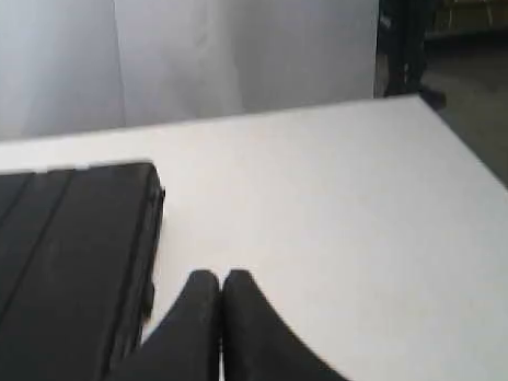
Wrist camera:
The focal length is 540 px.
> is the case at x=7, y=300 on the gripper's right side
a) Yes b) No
b
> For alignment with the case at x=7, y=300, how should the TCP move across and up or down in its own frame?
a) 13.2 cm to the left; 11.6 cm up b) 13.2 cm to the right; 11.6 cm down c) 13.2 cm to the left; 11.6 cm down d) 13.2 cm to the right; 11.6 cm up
c
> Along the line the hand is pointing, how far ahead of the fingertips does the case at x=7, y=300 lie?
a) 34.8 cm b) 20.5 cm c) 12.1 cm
b
